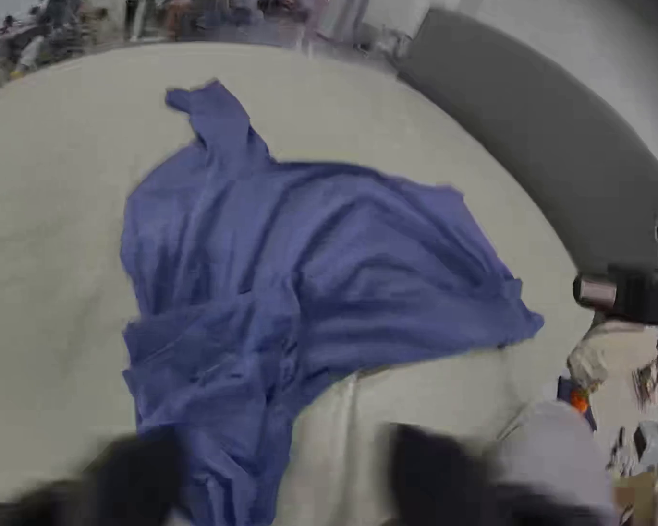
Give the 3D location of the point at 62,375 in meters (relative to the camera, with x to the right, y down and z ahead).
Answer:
(-0.209, 0.082, 0.131)

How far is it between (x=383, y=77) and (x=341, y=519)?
137.7cm

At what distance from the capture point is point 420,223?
0.387 metres

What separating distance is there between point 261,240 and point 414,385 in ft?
0.682

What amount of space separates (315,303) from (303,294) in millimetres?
14

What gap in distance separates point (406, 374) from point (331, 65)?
107.1cm

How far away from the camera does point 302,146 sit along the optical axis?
41.5 cm

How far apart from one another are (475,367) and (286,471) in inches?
9.47

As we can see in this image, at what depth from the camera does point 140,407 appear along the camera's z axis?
0.478 ft

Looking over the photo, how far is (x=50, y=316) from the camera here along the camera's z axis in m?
0.150

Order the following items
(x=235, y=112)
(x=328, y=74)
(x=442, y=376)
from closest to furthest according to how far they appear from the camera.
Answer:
(x=442, y=376), (x=235, y=112), (x=328, y=74)

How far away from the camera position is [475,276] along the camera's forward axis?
37.3 centimetres

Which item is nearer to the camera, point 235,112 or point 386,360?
point 386,360

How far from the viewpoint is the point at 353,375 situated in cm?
22.2

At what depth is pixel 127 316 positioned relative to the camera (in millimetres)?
182

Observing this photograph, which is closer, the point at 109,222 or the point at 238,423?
the point at 238,423

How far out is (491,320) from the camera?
0.335 metres

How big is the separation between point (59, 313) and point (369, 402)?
0.950ft

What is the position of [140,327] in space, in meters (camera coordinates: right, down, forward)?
(-0.149, 0.048, 0.178)

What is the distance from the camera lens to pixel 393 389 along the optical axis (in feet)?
0.751

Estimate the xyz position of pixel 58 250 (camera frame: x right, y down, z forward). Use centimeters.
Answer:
(-26.8, -2.6, 18.4)

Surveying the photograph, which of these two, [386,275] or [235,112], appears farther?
[235,112]

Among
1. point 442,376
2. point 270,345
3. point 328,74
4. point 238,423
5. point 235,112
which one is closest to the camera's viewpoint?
point 238,423
